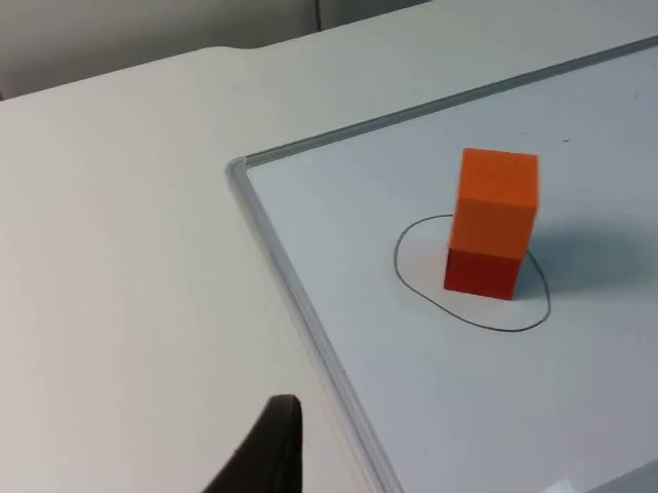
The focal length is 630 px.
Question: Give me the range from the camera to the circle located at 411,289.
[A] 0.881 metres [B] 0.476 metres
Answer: B

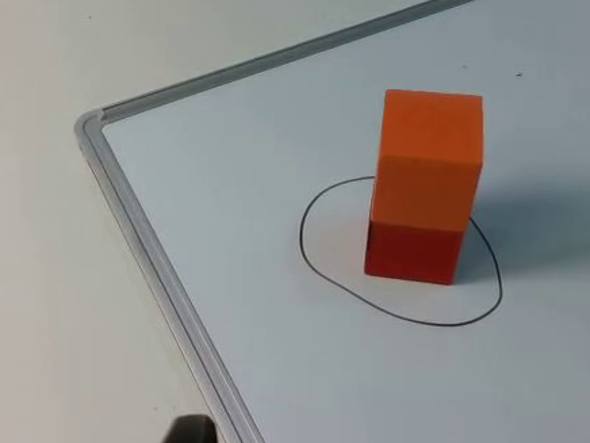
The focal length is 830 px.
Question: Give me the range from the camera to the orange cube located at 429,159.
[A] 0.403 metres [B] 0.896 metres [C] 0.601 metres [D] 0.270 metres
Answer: A

